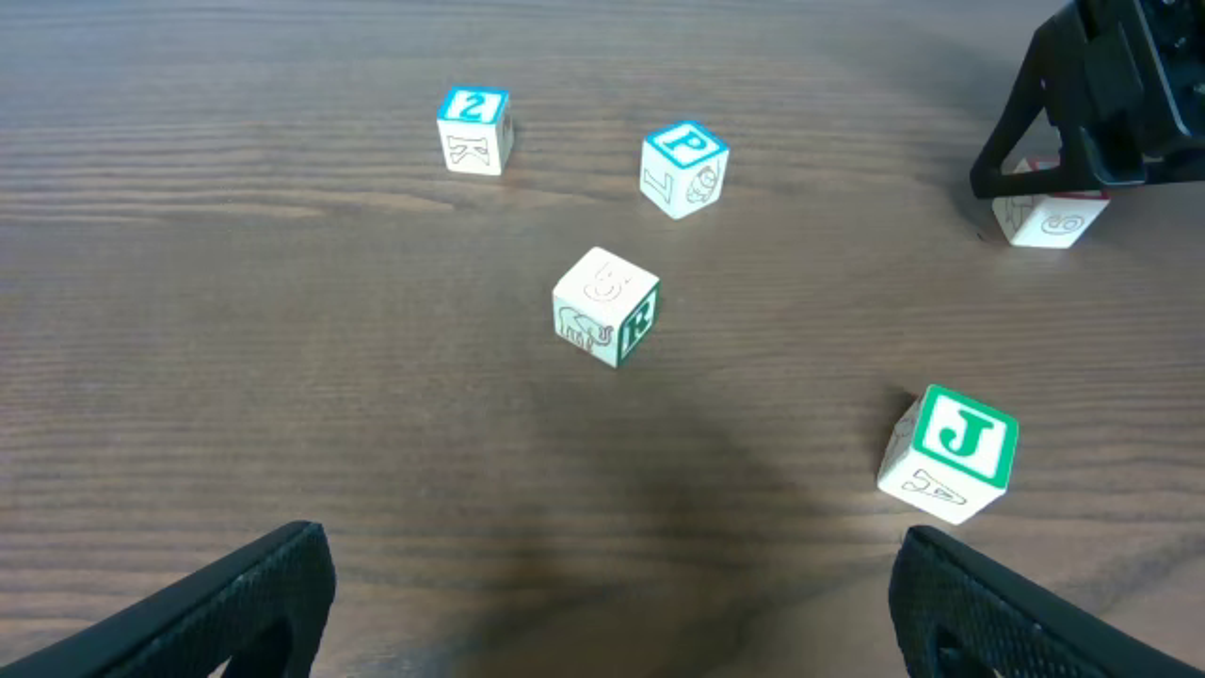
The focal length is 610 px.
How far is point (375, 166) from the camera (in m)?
0.314
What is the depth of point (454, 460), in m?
0.220
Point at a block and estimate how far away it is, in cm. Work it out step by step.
Pixel: (951, 449)
Edges: (928, 510), (975, 402)
Span in the image = sqrt((975 - 928)^2 + (510 - 402)^2) = 118 px
Physical span ≈ 4.0 cm
Distance = focal length * physical span / span in the image = 610 * 4.0 / 118 = 20.7 cm
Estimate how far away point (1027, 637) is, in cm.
6.6
